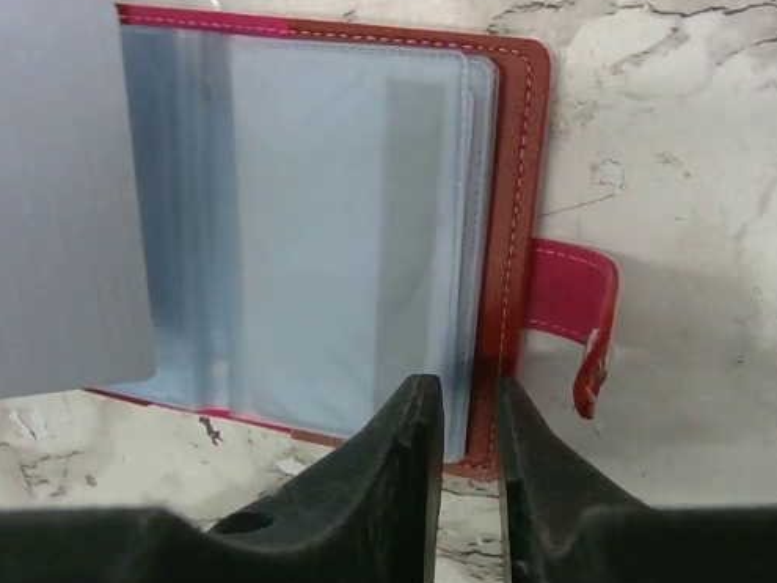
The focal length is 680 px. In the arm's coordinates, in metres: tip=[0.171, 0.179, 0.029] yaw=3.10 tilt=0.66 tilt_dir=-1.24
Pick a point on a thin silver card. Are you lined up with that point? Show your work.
Thin silver card: pixel (18, 184)
Spot straight below the gripper: (481, 374)
Offset right in the image ≈ -0.081 m
Offset up in the image ≈ 0.047 m
Image right, in the arm's axes = (cos(yaw), sin(yaw)) = (cos(3.10), sin(3.10)) = (-0.999, 0.042)
Image up, in the arm's axes = (-sin(yaw), cos(yaw)) = (-0.042, -0.999)
Move = offset right × image right + offset up × image up = -0.081 × (-0.999, 0.042) + 0.047 × (-0.042, -0.999) = (0.079, -0.050) m
Goal = tip + move = (0.171, 0.179) + (0.079, -0.050) = (0.250, 0.129) m
Length of the move = √(0.079² + (-0.050)²) = 0.093 m
Lined up (within 0.02 m)? 0.093 ≥ 0.02, so no
